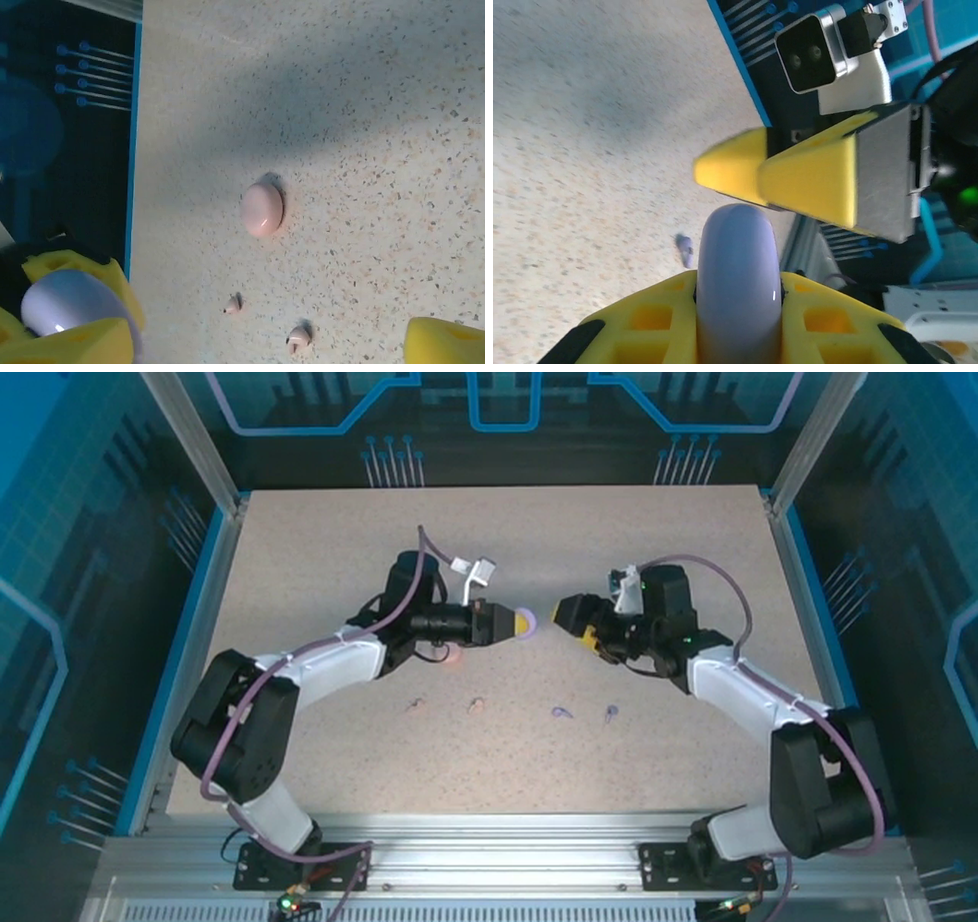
Distance the end effector must still advance to come level with the pink case at column 262, row 208? Reply in plain English. Answer: Something like 8.2 inches.
hand lined up w/ the pink case at column 262, row 208 to within 1 inch? Answer: No
